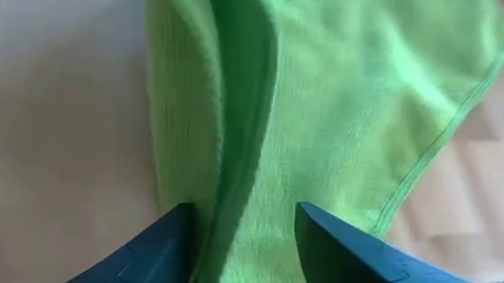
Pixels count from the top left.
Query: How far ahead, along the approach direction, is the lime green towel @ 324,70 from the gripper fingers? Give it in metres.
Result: Approximately 0.081m
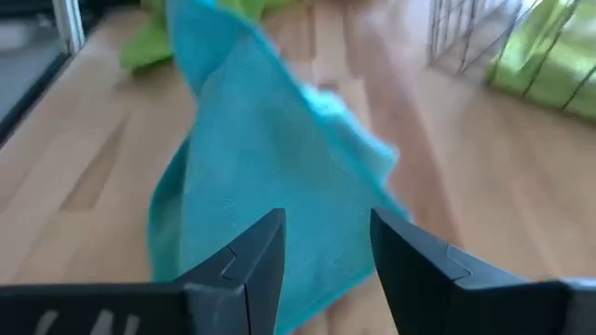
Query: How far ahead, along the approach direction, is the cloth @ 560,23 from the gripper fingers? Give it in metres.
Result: Approximately 0.217m
